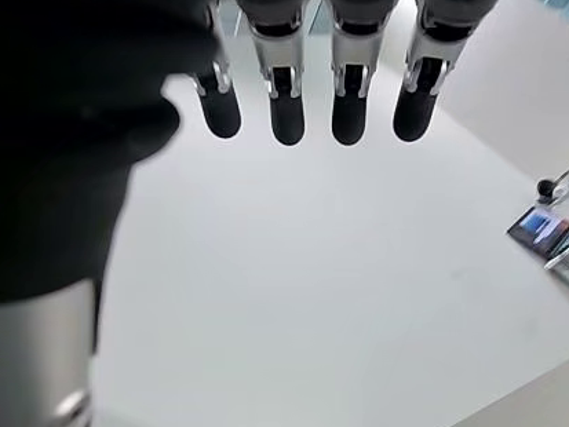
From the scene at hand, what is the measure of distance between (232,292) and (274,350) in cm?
15.9

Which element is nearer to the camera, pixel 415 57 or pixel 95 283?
pixel 95 283

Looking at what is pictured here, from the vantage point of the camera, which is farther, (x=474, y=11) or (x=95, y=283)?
(x=474, y=11)

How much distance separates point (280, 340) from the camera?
93.4cm

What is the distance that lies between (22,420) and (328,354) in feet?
3.074

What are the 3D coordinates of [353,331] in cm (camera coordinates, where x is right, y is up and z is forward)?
(16.0, -27.6, 100.0)

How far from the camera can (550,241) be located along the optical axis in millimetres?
1392

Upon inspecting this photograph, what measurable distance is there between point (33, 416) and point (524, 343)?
131.9cm

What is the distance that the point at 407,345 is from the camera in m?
1.020

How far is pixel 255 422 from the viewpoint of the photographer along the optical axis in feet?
2.686

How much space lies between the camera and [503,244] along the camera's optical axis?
4.576 ft

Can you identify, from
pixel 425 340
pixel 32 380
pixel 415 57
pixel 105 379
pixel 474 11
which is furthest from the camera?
pixel 425 340

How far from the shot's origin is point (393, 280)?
113.9 cm

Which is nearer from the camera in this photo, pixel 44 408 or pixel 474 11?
pixel 44 408

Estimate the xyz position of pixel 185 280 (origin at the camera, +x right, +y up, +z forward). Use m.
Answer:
(-0.215, -0.148, 0.966)

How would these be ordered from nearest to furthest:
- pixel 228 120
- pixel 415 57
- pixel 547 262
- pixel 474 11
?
pixel 474 11 < pixel 415 57 < pixel 228 120 < pixel 547 262

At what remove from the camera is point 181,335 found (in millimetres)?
884

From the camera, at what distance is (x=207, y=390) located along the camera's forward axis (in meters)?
0.829

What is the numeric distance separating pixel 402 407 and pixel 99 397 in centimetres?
59.9

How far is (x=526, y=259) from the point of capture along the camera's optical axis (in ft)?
4.533

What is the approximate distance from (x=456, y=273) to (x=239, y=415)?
74.2 cm

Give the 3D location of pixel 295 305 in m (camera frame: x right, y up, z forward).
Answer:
(0.026, -0.213, 1.000)

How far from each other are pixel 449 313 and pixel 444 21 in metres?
1.137
